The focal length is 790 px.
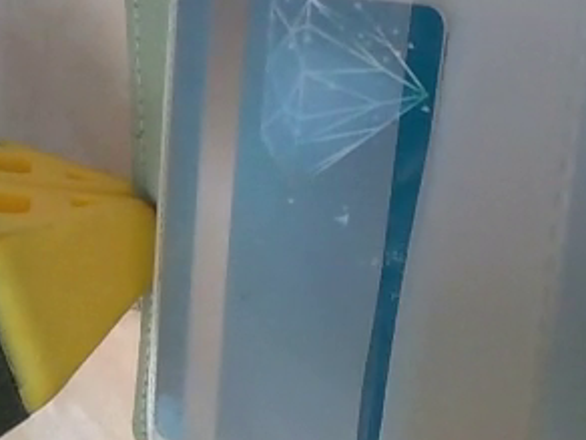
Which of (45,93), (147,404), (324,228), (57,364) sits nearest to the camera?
(324,228)

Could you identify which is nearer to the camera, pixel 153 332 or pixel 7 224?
pixel 7 224

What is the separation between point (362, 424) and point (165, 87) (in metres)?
0.07

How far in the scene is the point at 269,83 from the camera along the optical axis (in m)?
0.13

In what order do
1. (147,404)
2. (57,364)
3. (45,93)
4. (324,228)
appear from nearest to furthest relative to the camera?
(324,228), (57,364), (147,404), (45,93)

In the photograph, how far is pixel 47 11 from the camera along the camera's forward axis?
7.22 inches

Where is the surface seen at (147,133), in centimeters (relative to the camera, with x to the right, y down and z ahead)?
(-2.9, -1.7, 16.2)

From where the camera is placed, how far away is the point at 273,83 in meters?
0.12

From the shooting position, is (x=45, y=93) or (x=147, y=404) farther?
(x=45, y=93)

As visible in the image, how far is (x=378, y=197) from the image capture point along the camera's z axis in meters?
0.11

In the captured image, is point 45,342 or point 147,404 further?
point 147,404

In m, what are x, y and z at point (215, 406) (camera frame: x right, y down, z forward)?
(-0.014, 0.034, 0.145)

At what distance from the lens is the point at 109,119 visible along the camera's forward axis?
0.17 metres

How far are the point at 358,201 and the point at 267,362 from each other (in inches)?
1.36

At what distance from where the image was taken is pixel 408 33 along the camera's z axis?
0.350ft

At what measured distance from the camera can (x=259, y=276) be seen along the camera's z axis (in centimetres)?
13.3

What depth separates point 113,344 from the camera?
182 mm

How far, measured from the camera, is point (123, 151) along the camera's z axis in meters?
0.17

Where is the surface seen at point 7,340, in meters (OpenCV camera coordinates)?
(-0.046, 0.020, 0.135)

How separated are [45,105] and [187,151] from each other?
0.06m

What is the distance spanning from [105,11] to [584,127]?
111mm

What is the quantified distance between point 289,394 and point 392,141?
4.7 cm

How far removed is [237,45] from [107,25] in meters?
0.05
